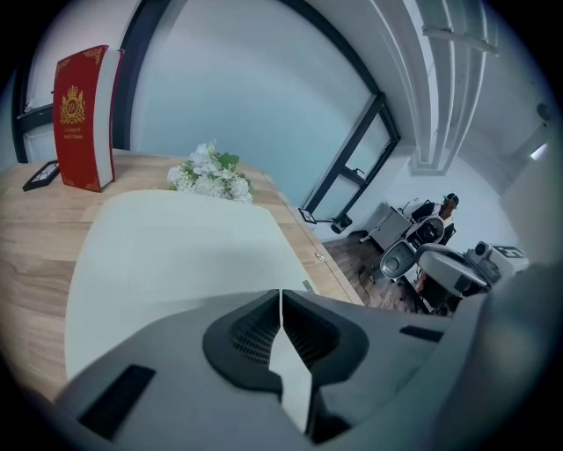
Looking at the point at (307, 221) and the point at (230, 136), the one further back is the point at (307, 221).
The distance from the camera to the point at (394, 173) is 57.5 inches.
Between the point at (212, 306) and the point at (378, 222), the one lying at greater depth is the point at (378, 222).
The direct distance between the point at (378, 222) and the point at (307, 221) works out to 73.4 inches.
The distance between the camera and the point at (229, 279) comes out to 4.7 inches.
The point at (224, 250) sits 5.3 inches from the camera.
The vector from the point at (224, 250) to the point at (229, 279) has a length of 1.3 inches.
